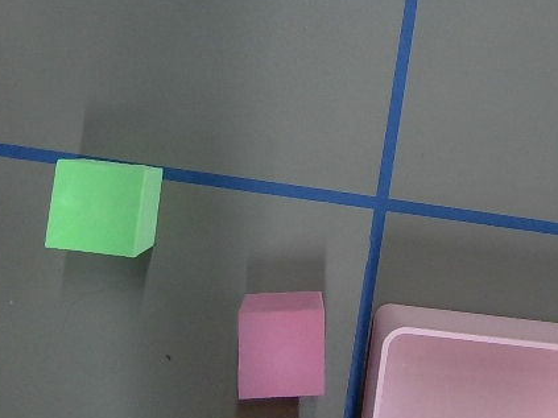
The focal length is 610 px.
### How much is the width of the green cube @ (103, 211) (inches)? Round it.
around 3 in

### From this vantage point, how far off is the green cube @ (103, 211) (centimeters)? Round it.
around 41 cm

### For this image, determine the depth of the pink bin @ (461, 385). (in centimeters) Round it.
around 49 cm

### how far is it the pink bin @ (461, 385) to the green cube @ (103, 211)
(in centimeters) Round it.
around 31 cm

